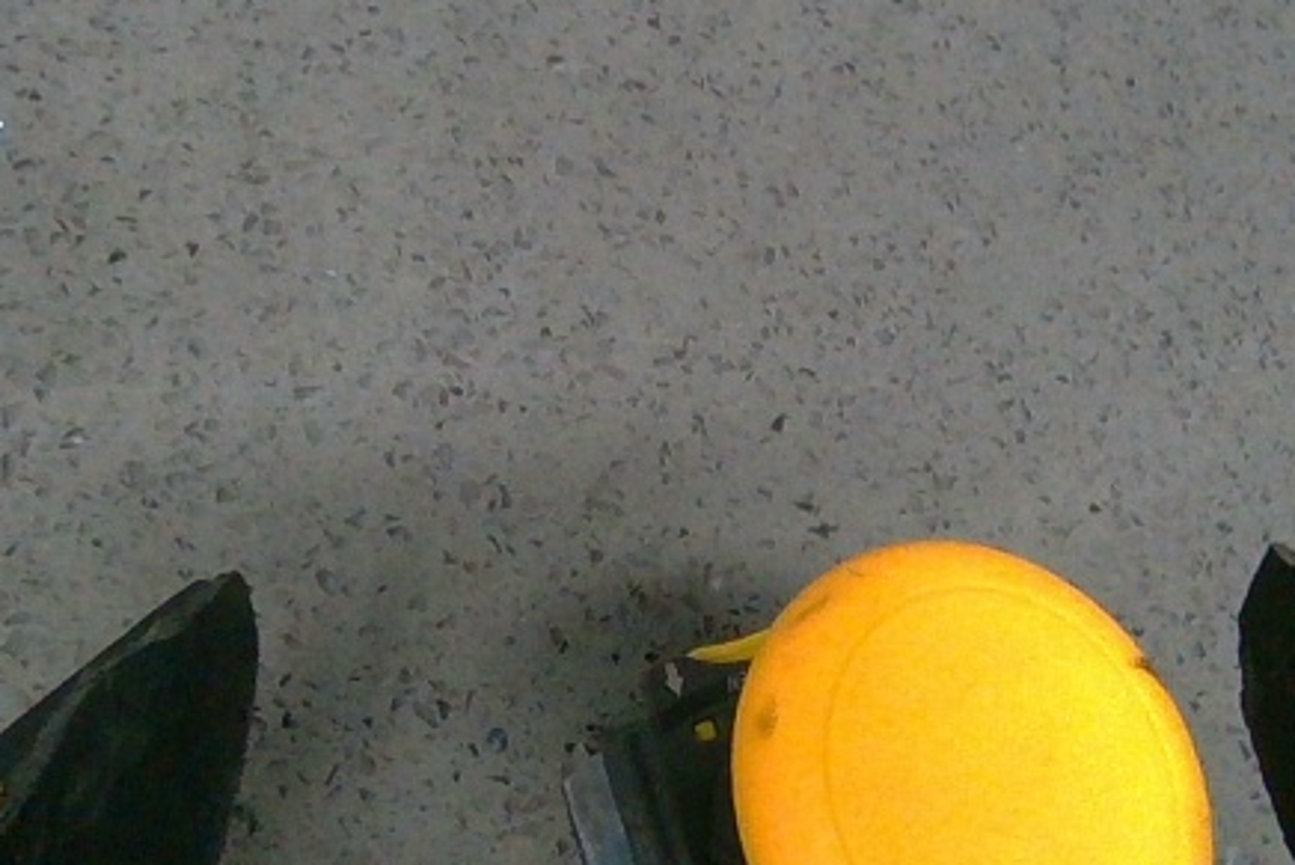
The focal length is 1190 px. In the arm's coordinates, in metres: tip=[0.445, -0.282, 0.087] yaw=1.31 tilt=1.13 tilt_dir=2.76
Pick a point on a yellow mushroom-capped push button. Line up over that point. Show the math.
Yellow mushroom-capped push button: at (978, 798)
Where the gripper would land: (581, 745)
Error right in the picture: about 0.012 m
Error up in the picture: about -0.021 m
Picture right, in the arm's axes = (cos(yaw), sin(yaw)) = (cos(1.31), sin(1.31)) = (0.258, 0.966)
Picture up, in the arm's axes = (-sin(yaw), cos(yaw)) = (-0.966, 0.258)
Move = error right * picture right + error up * picture up = 0.012 * (0.258, 0.966) + (-0.021) * (-0.966, 0.258) = (0.023, 0.006) m
Goal = tip + move = (0.445, -0.282) + (0.023, 0.006) = (0.468, -0.276) m
Length of the move = sqrt(0.023^2 + 0.006^2) = 0.024 m
Lined up before moving (within 0.02 m)? 0.024 >= 0.02, so no
